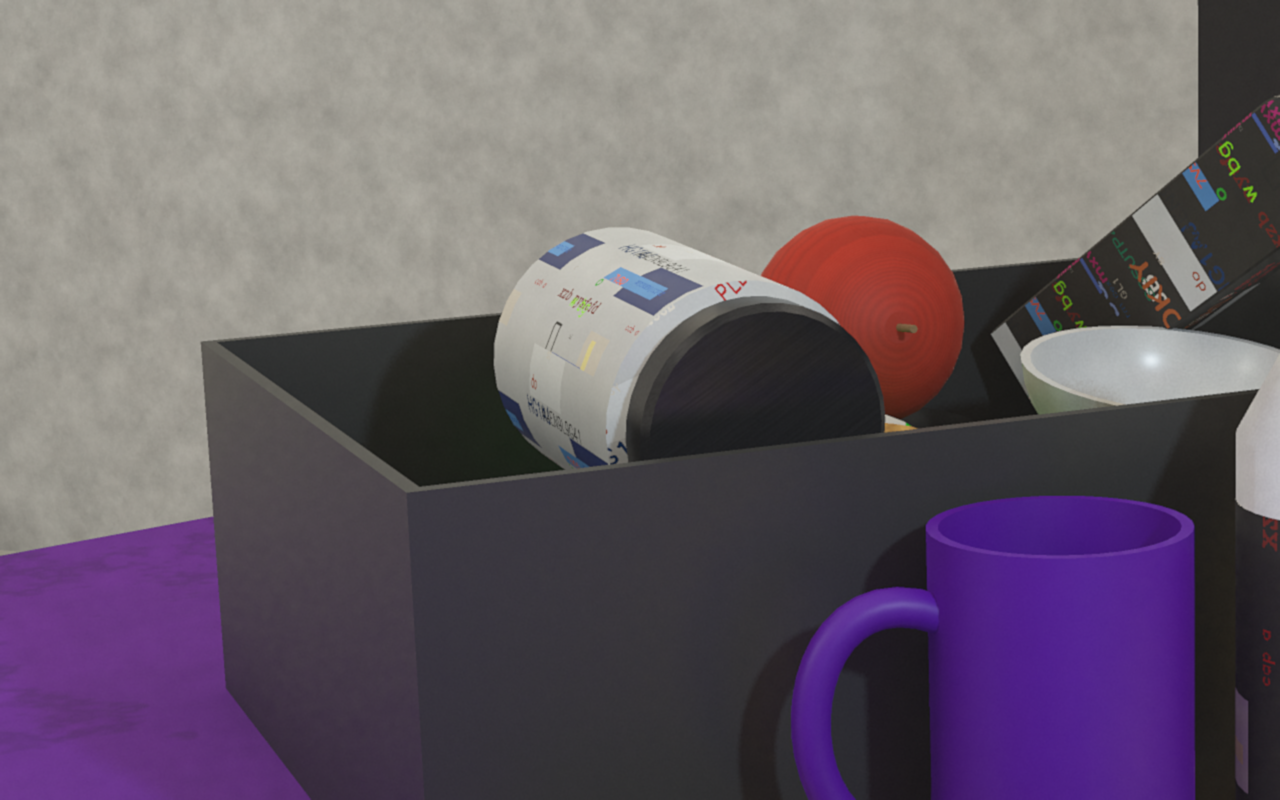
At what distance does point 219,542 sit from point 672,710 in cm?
26.1

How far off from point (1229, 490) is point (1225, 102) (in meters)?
0.818

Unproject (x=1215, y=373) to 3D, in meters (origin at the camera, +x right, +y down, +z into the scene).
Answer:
(0.187, -0.009, 0.859)

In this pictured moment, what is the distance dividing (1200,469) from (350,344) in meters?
0.308

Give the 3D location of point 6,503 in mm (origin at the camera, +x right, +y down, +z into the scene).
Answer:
(-1035, 169, 4329)

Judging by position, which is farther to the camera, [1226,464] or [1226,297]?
[1226,297]

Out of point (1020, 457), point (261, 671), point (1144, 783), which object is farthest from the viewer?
point (261, 671)

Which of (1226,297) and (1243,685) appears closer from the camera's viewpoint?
(1243,685)

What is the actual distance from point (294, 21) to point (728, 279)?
327.2 centimetres

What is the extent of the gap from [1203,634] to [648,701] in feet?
0.533

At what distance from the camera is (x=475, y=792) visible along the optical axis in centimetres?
66.0

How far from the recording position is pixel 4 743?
854 millimetres

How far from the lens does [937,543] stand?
65.0cm

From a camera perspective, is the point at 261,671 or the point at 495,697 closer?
the point at 495,697

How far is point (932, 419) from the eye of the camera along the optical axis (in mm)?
907

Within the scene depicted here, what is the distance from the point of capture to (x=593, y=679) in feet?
2.185

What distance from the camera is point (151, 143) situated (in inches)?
159.77

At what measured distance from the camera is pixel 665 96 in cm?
363.8

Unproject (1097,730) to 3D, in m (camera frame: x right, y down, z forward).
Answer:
(0.110, 0.079, 0.635)

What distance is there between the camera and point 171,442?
4148mm

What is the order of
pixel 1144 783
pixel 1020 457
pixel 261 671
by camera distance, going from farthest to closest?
pixel 261 671 > pixel 1020 457 > pixel 1144 783

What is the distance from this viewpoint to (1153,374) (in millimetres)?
864

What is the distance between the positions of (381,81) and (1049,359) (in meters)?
3.073
